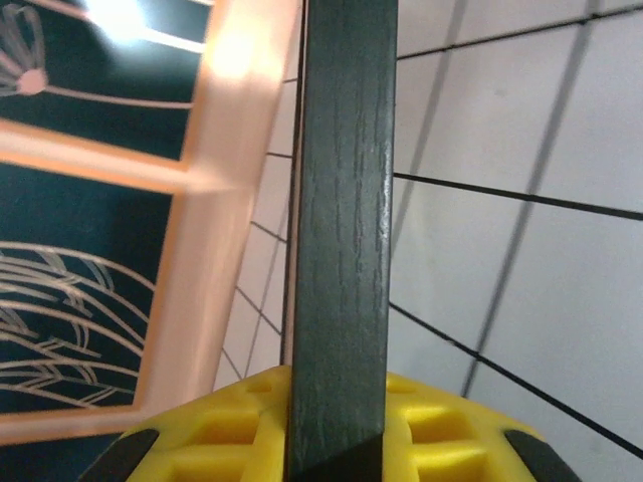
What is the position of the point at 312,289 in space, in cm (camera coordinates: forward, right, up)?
(6.4, -0.1, -0.7)

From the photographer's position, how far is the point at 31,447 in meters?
0.51

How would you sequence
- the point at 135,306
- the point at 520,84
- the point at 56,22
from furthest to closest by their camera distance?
1. the point at 135,306
2. the point at 56,22
3. the point at 520,84

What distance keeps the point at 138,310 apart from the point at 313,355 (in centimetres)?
53.3

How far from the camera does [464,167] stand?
0.878ft

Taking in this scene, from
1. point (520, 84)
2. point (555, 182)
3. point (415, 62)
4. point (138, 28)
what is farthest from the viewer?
point (138, 28)

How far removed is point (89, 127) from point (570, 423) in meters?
0.52

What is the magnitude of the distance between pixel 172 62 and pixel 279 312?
0.33 meters

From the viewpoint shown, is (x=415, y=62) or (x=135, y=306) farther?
(x=135, y=306)

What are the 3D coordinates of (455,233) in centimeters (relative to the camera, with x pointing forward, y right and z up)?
(26.7, 9.1, 0.7)

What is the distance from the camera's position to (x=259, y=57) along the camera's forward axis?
1.729 ft

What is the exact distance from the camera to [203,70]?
49.9 cm

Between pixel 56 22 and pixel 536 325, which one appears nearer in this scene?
pixel 536 325

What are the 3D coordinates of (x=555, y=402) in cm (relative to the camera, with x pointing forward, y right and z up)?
(19.8, 11.9, -8.0)

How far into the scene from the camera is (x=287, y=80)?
53.4 cm

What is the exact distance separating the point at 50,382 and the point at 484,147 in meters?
0.57

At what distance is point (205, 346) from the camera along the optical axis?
0.59m

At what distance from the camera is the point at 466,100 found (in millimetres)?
274

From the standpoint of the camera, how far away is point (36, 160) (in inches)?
17.29

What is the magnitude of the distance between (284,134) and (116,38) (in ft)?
0.72

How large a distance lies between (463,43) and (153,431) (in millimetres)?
310

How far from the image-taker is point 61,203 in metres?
0.46
